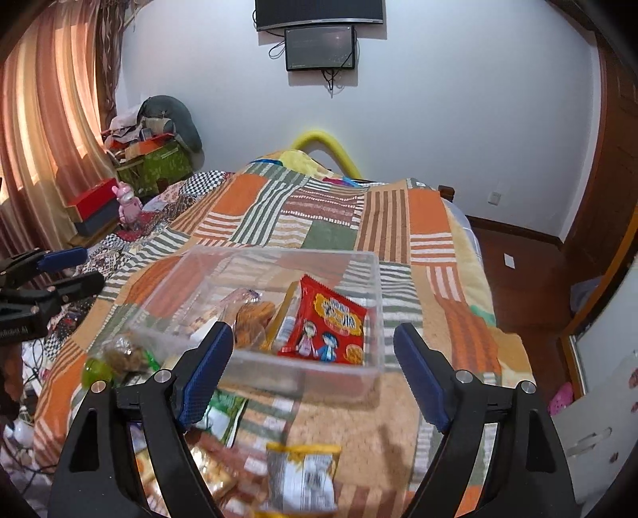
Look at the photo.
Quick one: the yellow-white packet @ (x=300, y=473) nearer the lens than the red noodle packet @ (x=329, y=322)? Yes.
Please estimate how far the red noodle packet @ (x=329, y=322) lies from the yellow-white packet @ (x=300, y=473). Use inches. 5.9 inches.
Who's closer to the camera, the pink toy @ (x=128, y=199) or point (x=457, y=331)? Point (x=457, y=331).
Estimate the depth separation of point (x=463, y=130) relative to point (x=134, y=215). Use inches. 8.4 inches.
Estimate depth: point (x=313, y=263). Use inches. 12.1 inches.
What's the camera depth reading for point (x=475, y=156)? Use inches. 47.6 inches.
